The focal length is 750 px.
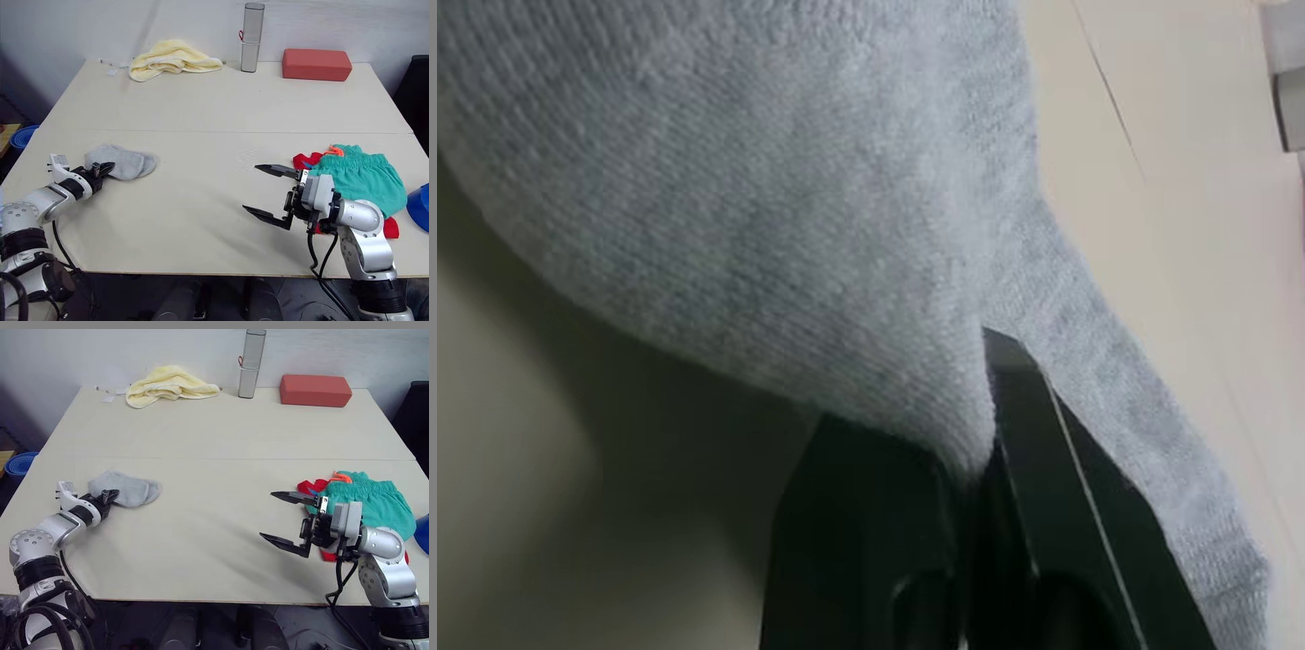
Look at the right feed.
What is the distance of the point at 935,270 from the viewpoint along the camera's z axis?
6.4 cm

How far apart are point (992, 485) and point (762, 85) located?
3.8 cm

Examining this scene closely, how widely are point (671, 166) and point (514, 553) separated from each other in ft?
0.125

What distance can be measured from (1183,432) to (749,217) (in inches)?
5.01

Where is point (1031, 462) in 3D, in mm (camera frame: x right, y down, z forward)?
(13, 11, 64)

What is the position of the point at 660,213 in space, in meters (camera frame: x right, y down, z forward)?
(-0.017, -0.009, 0.058)

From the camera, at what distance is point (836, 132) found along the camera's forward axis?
0.063 m

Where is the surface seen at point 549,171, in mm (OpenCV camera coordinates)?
(-25, -12, 56)

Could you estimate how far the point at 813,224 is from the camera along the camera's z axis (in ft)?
0.196

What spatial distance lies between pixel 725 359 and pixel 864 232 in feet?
0.051

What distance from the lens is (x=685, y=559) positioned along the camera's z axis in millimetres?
78

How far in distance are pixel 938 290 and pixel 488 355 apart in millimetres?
39

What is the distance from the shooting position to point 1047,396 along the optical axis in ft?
0.226

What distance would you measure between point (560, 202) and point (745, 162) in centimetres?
1.5

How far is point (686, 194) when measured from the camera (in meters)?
0.058

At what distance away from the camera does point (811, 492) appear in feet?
0.195

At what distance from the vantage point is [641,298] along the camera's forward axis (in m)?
0.060

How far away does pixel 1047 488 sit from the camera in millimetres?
63
